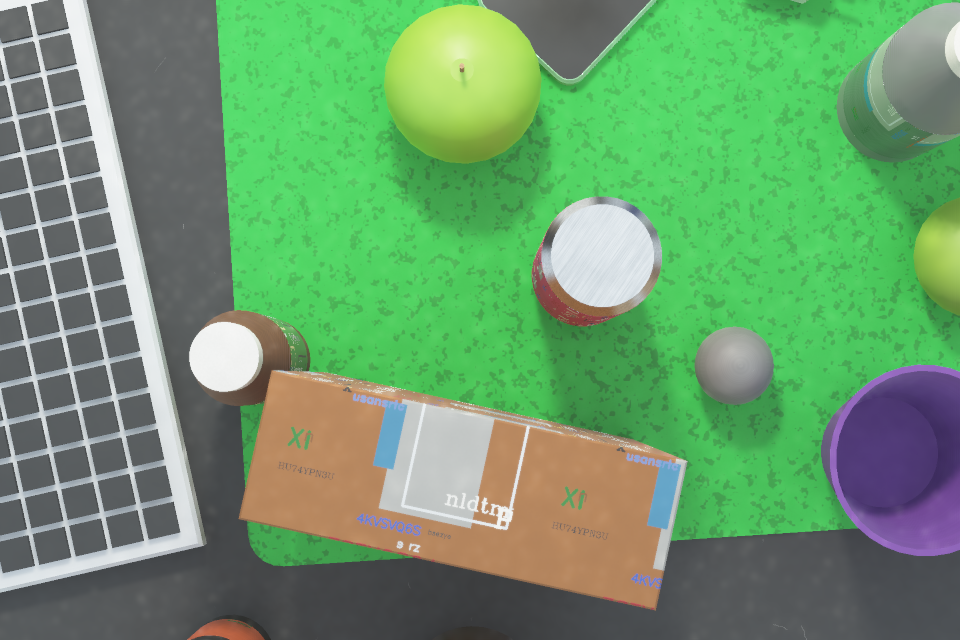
Depth of pixel column 484, row 575 from the viewer? I need it in centimeters.

80.4

Need depth of the can at column 596, row 261 from the camera. I need it in centimeters.

67.5

Does the box at column 464, row 486 appear closer to the camera than pixel column 327, row 67 in this picture? Yes or no?

yes

Looking at this photo, what's the depth of pixel column 502, row 620? I need it in centimeters.

80.3

camera to the bottle at column 245, row 355 longer than camera to the ball at column 734, row 365? Yes or no?

no

Is pixel column 23, row 271 at a shallower depth than pixel column 604, row 265? Yes or no?

no

Distance from the ball at column 734, row 365 to the box at column 464, row 486? I need it in centimeters.

22.3

